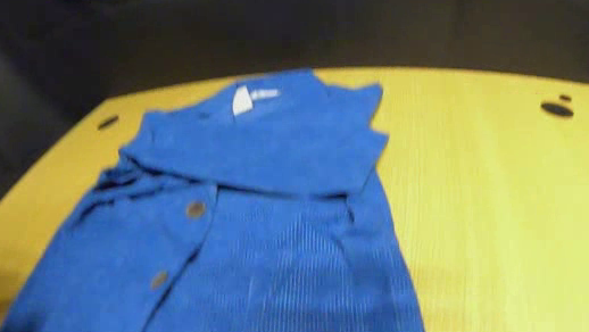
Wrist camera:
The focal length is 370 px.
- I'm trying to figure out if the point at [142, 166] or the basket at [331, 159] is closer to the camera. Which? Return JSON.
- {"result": null}
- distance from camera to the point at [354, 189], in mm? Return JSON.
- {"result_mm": 343}
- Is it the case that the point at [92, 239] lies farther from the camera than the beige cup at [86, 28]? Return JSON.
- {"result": null}
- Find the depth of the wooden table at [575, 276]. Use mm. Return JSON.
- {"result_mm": 221}
